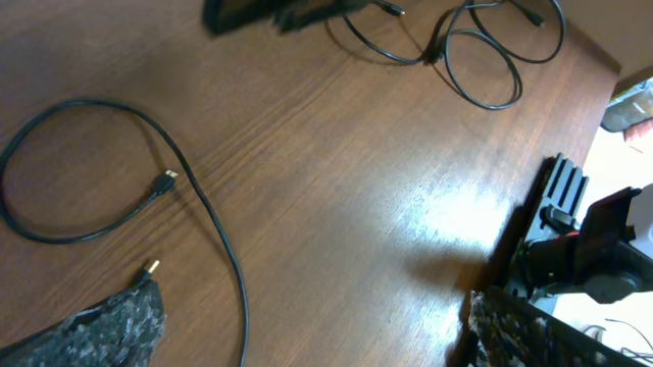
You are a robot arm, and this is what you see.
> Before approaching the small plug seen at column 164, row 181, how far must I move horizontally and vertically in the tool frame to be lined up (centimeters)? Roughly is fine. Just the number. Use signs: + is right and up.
[-17, -7]
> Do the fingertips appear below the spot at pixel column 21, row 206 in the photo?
yes
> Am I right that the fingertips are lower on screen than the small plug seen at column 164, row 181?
yes
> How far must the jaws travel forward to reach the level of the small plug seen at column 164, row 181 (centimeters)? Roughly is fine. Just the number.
23
